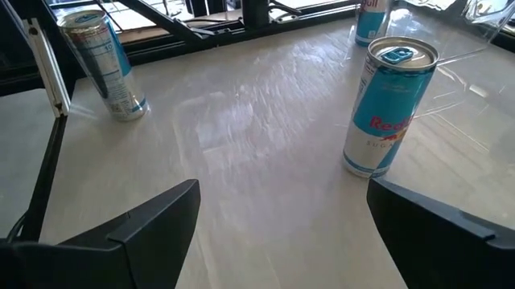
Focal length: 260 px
Suppose a grasp at the current spot misses the blue can seen at x=401, y=61. Seen from the camera, which side of the blue can seen at x=401, y=61 did the empty grasp land on, left or right? left
If the silver can seen at x=84, y=25 is tapped gently on its right side as the camera sees it, so it shifts a bit, are the blue can seen at x=401, y=61 and the silver can seen at x=84, y=25 further apart or closer together afterwards? further apart
If a sensor reports each object's distance from the lens in meters, which reading would be lower, the blue can seen at x=401, y=61 or the silver can seen at x=84, y=25? the blue can
On a centred gripper, which side is a bumper pad against the silver can seen at x=84, y=25 least needed, left or right? right
